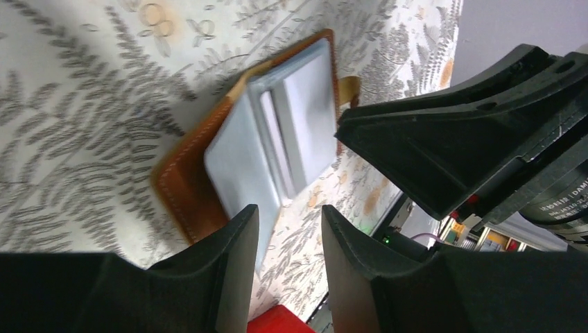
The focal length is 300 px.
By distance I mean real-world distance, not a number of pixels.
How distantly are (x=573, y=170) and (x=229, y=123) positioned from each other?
0.18 meters

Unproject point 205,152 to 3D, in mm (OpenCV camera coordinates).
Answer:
(-45, -9, 151)

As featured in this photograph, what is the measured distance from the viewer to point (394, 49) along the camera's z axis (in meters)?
0.28

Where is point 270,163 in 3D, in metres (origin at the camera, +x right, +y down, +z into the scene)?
(-0.016, -0.004, 0.192)

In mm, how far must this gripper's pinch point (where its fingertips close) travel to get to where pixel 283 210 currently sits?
91

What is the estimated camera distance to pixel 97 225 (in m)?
0.13

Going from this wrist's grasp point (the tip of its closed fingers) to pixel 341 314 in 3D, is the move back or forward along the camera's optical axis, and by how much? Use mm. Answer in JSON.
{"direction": "back", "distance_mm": 60}

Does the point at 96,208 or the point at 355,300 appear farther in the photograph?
the point at 96,208

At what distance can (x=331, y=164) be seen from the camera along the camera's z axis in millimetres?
271

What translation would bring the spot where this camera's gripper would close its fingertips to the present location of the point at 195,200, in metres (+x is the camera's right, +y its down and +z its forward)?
(-0.050, -0.003, 0.005)

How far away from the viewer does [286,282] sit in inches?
11.36

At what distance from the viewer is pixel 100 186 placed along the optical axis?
4.98 inches

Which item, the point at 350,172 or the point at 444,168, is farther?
the point at 350,172

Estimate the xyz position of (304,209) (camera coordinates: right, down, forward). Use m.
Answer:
(0.008, 0.035, 0.264)

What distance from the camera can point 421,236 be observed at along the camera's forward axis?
1.945ft

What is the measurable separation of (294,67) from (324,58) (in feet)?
0.09

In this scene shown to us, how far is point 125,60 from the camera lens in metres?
0.12

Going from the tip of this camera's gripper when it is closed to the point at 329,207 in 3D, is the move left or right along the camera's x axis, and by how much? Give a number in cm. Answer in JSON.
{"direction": "right", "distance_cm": 1.8}

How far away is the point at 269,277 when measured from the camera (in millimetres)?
261

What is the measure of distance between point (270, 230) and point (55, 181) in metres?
0.14

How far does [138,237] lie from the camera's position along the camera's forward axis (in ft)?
0.49

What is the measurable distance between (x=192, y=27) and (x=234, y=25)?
0.074 ft

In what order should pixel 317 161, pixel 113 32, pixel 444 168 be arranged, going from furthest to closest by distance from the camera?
1. pixel 317 161
2. pixel 444 168
3. pixel 113 32

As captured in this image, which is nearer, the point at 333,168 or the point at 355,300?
the point at 355,300

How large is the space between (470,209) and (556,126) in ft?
0.19

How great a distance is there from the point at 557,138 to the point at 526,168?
2.0 centimetres

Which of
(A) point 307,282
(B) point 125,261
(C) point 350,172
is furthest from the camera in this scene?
(A) point 307,282
